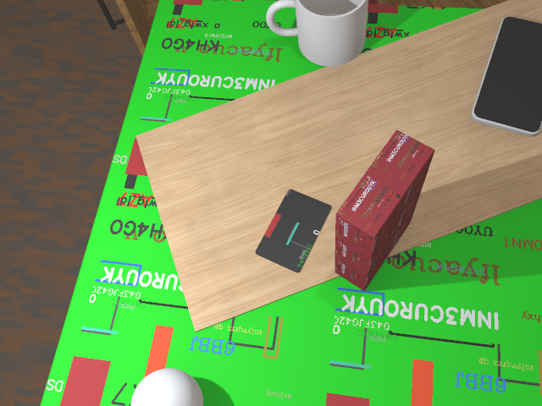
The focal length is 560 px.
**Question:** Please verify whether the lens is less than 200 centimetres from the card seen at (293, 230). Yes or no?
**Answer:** Yes

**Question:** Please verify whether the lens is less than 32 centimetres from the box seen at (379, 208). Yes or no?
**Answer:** No

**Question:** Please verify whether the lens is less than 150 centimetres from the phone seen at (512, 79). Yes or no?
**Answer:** Yes

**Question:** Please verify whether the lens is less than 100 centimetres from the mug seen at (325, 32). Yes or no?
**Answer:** Yes

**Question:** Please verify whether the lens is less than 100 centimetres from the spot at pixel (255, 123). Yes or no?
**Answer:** Yes

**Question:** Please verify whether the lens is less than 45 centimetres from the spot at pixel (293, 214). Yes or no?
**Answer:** No

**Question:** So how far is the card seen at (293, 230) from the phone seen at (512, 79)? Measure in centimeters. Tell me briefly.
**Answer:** approx 31.5 centimetres

